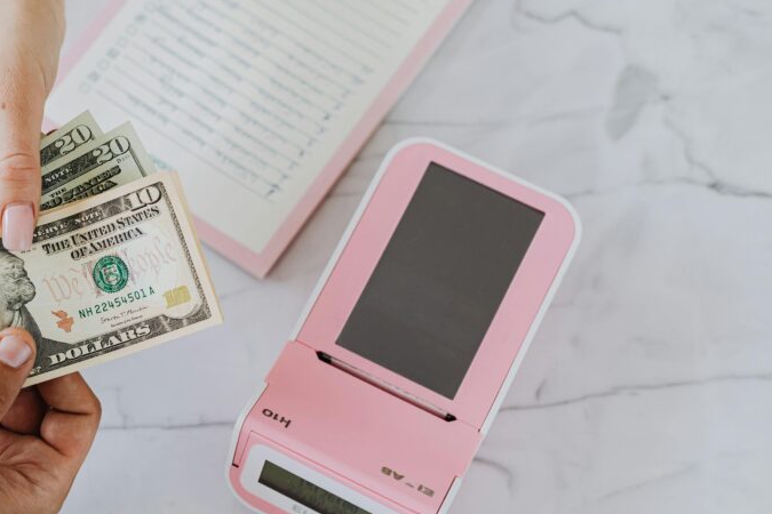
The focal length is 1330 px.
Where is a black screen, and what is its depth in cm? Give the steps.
Location: (439, 280)
Edge pixels: (392, 370), (488, 189)
Span in the image = √((488 − 392)² + (370 − 189)²) = 205 px
Actual span ≈ 9.1 cm
Distance = focal length × actual span ÷ span in the image = 1330 × 9.1 ÷ 205 = 59.0 cm
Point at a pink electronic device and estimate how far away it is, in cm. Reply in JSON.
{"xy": [400, 356], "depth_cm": 57.8}
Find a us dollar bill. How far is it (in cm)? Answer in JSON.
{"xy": [37, 290], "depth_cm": 56.4}
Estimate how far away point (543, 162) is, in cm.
65.6
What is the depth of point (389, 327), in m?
0.581
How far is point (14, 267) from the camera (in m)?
0.561
